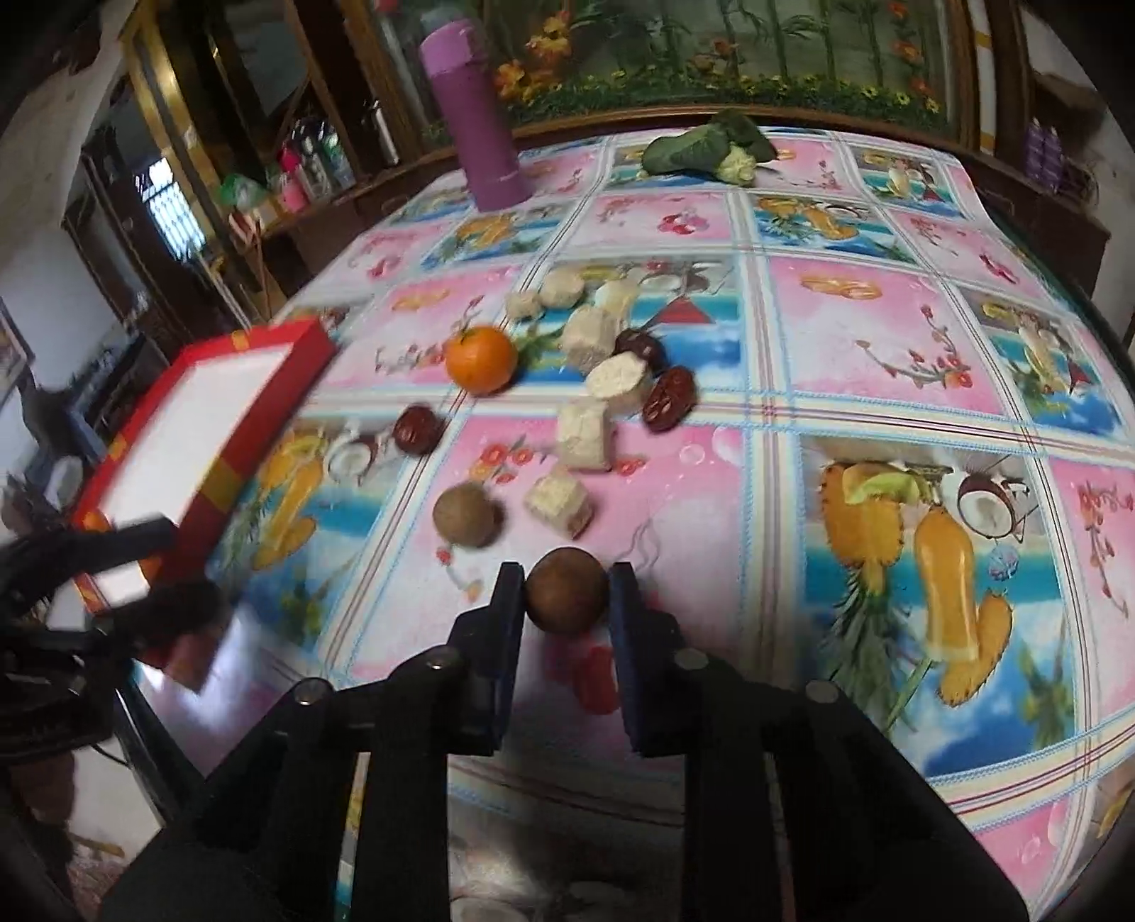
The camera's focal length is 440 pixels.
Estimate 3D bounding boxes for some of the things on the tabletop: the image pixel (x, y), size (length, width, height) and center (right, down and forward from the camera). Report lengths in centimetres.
1. beige cube: [557, 499]; [1.7, 1.6, 2.0]; [-0.2, 1.7, 14.7] cm

